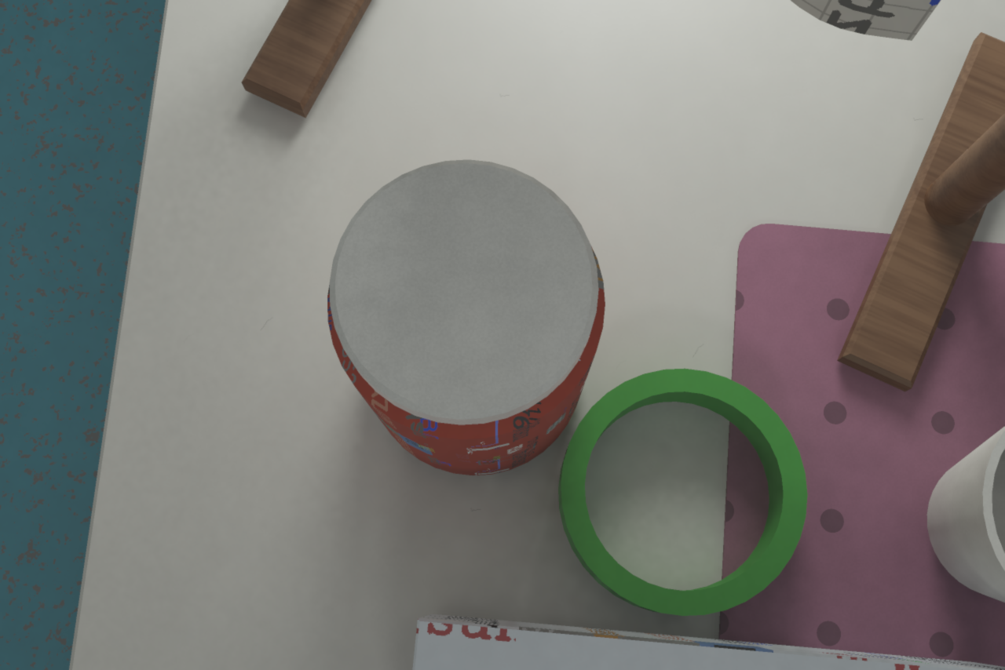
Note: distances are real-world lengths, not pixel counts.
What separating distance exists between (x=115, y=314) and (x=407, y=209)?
0.86 m

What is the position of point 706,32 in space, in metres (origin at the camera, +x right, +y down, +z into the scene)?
(0.091, -0.135, 0.503)

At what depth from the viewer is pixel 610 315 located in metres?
0.47

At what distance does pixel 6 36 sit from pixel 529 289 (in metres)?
1.05

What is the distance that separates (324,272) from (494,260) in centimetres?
15.9

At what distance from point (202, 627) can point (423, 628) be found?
0.12 m

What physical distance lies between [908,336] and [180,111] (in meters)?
0.33

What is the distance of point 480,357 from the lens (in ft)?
1.09

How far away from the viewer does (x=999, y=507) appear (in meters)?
0.45

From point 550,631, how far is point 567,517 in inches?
2.58

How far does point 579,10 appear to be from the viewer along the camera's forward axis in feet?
1.66

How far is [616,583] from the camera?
42.4 centimetres

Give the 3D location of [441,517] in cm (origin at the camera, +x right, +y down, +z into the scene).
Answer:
(-2.5, 7.4, 45.6)

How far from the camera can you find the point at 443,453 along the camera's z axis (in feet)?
1.27

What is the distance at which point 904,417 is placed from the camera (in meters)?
0.46

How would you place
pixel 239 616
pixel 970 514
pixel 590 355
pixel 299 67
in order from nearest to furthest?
pixel 590 355 → pixel 970 514 → pixel 239 616 → pixel 299 67

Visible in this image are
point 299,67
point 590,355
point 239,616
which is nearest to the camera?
point 590,355

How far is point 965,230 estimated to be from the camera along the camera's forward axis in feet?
1.53

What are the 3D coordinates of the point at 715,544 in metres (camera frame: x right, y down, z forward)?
(0.086, 0.084, 0.453)

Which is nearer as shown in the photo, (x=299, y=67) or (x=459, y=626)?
(x=459, y=626)

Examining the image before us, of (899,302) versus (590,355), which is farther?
(899,302)

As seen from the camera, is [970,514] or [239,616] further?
[239,616]

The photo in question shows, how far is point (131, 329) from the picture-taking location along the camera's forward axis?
474 mm
